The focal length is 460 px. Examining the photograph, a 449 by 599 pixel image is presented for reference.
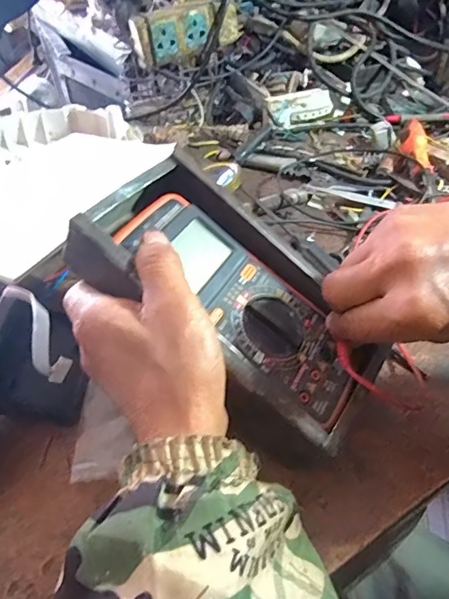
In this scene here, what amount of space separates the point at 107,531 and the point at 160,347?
8.3 centimetres

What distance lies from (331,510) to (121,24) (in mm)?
619

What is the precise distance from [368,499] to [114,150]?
15.30 inches

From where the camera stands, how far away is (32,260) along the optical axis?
0.354 m

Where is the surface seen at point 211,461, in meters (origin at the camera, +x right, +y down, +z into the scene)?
(-0.006, 0.074, 0.210)

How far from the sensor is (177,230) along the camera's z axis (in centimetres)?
30.5

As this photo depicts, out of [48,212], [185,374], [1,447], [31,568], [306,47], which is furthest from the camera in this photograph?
[306,47]

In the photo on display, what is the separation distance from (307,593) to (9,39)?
2421 millimetres

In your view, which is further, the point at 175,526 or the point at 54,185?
the point at 54,185

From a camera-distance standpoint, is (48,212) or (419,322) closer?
(419,322)

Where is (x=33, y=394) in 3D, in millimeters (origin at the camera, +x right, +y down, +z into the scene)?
(-129, 64, 311)

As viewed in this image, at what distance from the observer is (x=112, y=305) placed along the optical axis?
0.825ft

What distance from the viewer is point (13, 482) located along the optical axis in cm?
29.2

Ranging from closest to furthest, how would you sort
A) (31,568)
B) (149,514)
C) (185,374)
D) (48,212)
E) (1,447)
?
(149,514) < (185,374) < (31,568) < (1,447) < (48,212)

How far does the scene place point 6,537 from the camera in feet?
0.879

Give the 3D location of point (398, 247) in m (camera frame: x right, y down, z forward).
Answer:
(0.089, -0.027, 0.232)

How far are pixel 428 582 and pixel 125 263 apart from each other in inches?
18.96

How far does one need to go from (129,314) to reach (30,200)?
0.258 m

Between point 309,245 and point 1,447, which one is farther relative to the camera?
point 309,245

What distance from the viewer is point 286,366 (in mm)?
290

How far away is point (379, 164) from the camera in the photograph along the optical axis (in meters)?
0.539

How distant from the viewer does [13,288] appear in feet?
1.049

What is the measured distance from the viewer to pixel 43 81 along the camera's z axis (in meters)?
1.748
